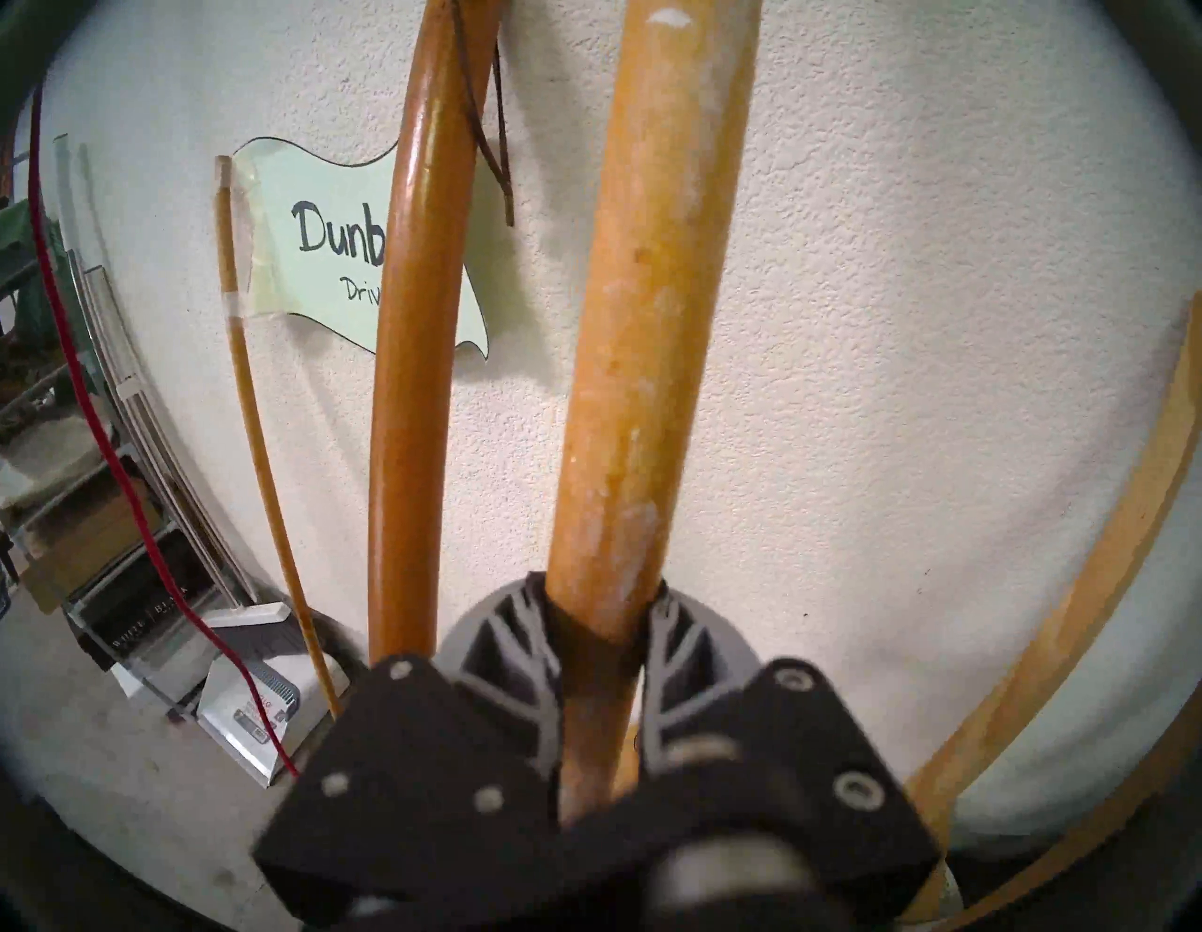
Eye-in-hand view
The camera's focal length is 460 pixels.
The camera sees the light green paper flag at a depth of 0.277 m.
